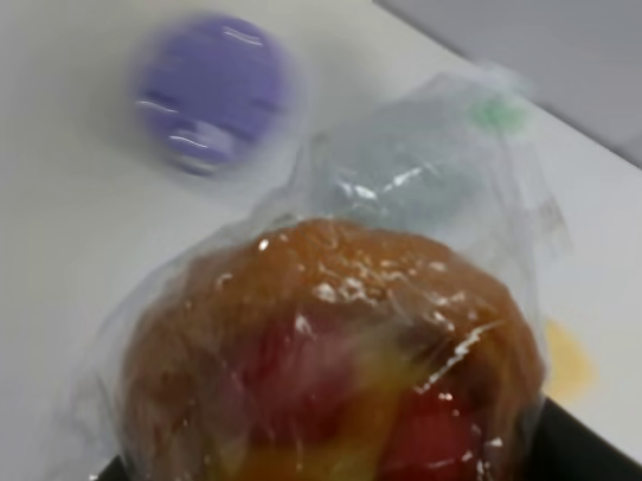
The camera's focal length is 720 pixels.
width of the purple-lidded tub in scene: 8.9 cm.
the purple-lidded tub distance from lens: 41.3 cm.
